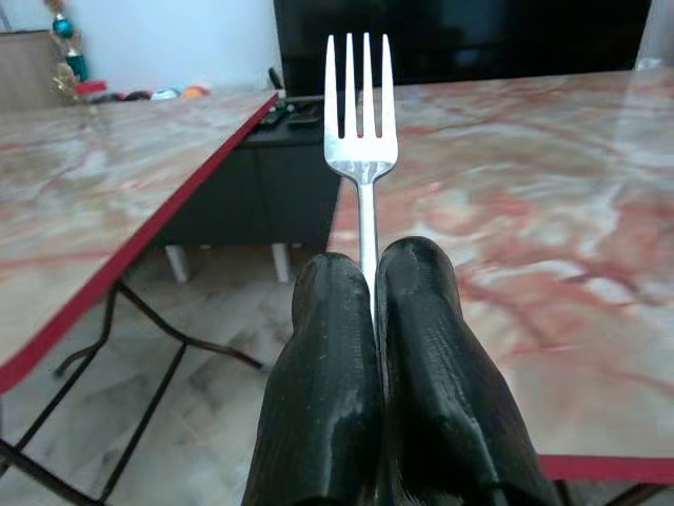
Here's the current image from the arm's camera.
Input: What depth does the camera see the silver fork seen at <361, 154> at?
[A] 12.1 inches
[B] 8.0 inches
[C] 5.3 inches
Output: C
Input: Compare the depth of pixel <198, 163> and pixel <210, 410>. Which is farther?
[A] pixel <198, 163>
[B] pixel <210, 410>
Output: B
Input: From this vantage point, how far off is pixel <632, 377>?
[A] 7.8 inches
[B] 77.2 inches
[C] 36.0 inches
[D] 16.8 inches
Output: A
